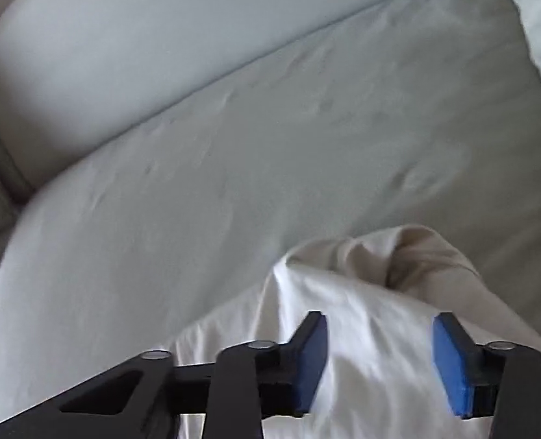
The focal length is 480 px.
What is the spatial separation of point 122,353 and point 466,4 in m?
0.410

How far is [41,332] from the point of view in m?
0.511

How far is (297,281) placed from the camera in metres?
0.245

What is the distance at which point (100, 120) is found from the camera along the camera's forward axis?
0.675 m

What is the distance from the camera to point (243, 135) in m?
0.436

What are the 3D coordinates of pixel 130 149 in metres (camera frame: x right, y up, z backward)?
(-0.180, 0.087, -0.593)

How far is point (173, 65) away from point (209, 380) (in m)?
0.540

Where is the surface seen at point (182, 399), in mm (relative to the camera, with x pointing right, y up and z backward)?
(-18, -34, -89)

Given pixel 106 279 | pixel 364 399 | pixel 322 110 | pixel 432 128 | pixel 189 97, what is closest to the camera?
pixel 364 399

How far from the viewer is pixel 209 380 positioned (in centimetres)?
8.9

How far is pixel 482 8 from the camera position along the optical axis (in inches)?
13.20

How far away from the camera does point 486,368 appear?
0.292 feet

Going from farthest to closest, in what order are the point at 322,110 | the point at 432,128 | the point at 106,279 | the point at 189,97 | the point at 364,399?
the point at 189,97, the point at 106,279, the point at 322,110, the point at 432,128, the point at 364,399

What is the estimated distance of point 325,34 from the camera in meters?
0.452

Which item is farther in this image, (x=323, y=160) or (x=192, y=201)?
(x=192, y=201)

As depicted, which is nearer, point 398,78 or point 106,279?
point 398,78

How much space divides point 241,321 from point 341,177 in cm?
12.0

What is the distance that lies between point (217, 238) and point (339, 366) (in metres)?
0.179

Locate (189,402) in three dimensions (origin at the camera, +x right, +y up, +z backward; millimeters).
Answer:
(-17, -35, -89)

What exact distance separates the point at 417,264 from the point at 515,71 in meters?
0.164

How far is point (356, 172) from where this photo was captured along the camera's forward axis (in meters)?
0.329

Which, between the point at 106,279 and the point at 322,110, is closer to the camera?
the point at 322,110

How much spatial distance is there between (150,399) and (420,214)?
0.233 metres
